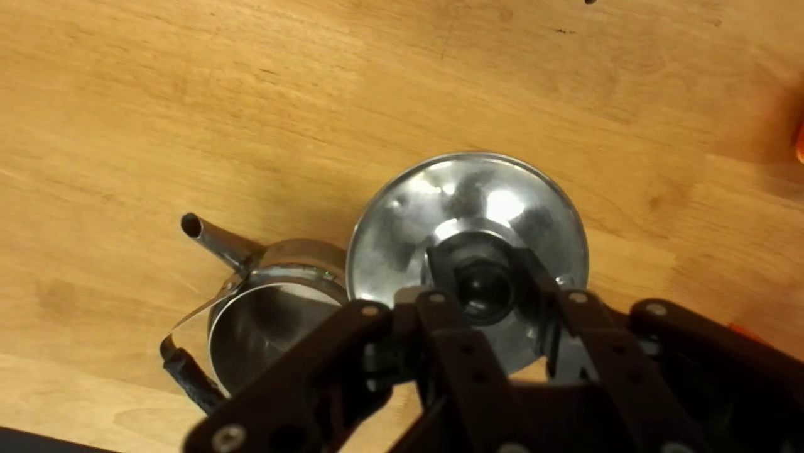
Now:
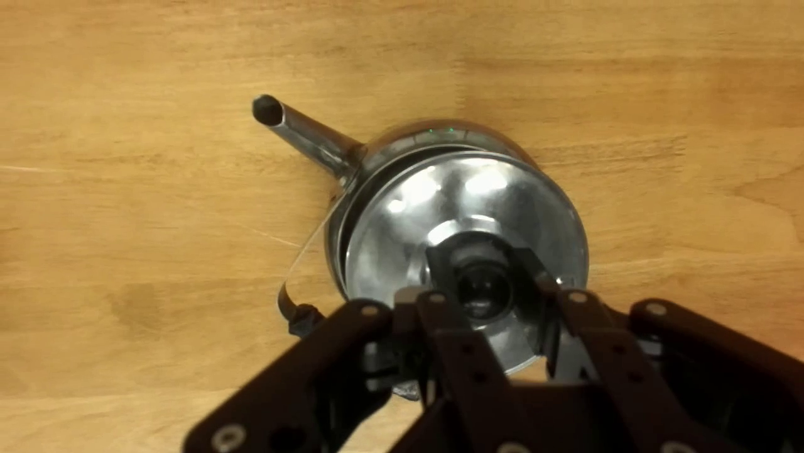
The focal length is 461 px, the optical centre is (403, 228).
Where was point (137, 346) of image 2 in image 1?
[46, 326]
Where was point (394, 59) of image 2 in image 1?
[311, 189]
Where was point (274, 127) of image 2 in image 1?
[193, 238]
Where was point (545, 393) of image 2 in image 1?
on the gripper
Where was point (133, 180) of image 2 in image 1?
[86, 206]
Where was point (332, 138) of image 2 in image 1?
[236, 248]
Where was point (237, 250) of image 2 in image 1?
[151, 281]
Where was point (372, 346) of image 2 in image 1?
on the gripper
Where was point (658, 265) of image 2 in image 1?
hidden
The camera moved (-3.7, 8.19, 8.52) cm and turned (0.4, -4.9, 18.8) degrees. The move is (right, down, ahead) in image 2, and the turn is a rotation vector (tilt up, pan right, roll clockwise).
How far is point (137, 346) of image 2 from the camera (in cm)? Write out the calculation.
Match in image 1: (46, 326)
Lens distortion: small
With the camera's turn undone = (46, 326) rotated by (-0.4, 4.9, -18.8) degrees = (151, 422)
Parallax in y = 422 - 346 = 76 px
Pixels from centre = 422 - 228 = 194 px
Depth = (focal length * move down - pixels from centre * move ahead) / parallax = (461 * 8.19 - 194 * 8.52) / 76 = (3775.59 - 1652.88) / 76 = 2122.71 / 76 = 27.9 cm
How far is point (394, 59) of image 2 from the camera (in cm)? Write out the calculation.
Match in image 1: (311, 189)
Lens distortion: small
With the camera's turn undone = (311, 189) rotated by (-0.4, 4.9, -18.8) degrees = (344, 218)
Parallax in y = 218 - 59 = 159 px
Pixels from centre = 218 - 228 = -10 px
Depth = (focal length * move down - pixels from centre * move ahead) / parallax = (461 * 8.19 - (-10) * 8.52) / 159 = (3775.59 - (-85.2)) / 159 = 3860.79 / 159 = 24.3 cm
